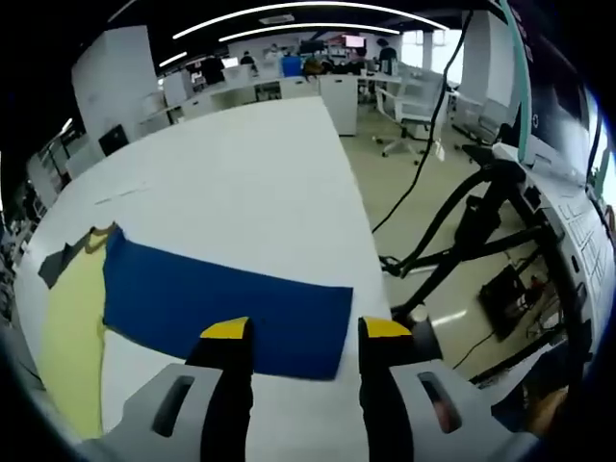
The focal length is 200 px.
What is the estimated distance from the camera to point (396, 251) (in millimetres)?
1133

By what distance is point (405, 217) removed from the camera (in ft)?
4.267

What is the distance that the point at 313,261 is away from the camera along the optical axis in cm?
20.8

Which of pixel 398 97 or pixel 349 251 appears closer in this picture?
pixel 349 251

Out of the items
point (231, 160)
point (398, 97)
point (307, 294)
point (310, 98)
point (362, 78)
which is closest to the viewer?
point (307, 294)

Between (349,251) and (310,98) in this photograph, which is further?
(310,98)

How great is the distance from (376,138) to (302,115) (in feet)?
6.284

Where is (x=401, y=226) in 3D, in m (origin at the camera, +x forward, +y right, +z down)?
(1.250, 0.641, -0.030)

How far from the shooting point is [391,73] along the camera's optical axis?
2129 millimetres

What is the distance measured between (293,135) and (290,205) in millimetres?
257

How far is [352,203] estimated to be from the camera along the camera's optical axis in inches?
10.38

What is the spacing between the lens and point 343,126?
2053 mm

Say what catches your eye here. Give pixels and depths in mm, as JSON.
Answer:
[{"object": "blue sleeve", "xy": [221, 303], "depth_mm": 180}]

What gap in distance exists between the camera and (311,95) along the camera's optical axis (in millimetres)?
1767

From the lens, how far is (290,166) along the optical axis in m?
0.341

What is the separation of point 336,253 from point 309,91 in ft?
6.894

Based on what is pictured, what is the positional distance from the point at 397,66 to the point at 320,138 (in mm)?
3036

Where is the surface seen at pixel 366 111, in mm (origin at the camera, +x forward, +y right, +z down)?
(3007, 1065, -2096)
